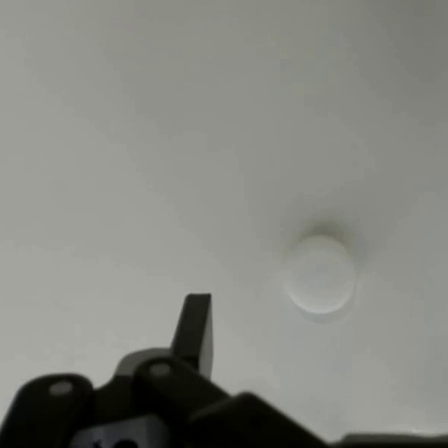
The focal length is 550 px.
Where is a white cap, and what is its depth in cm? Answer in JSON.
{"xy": [320, 274], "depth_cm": 21.3}
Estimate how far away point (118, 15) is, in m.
0.20
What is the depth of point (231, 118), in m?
0.20
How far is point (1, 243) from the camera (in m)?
0.22
